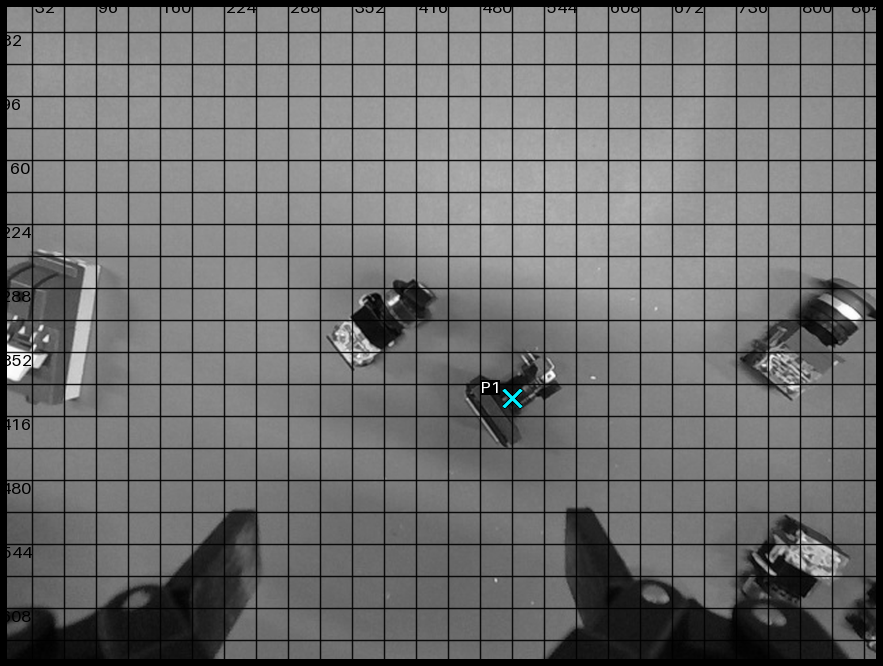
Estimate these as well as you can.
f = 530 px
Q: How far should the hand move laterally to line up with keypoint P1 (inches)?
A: 2.4 in to the right
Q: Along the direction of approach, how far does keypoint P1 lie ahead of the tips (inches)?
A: 8.3 in
